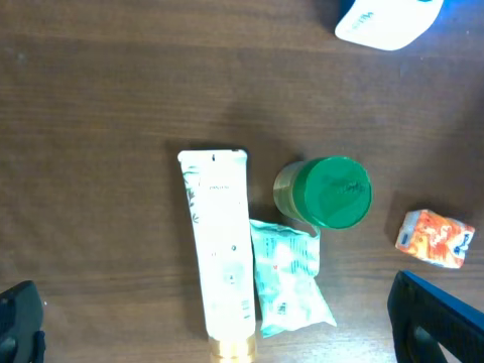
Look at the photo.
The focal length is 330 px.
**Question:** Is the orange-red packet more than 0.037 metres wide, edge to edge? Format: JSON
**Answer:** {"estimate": true}

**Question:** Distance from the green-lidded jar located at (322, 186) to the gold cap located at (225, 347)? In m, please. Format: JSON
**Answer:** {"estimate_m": 0.180}

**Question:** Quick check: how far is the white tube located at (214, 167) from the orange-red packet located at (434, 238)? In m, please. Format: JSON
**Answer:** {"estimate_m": 0.261}

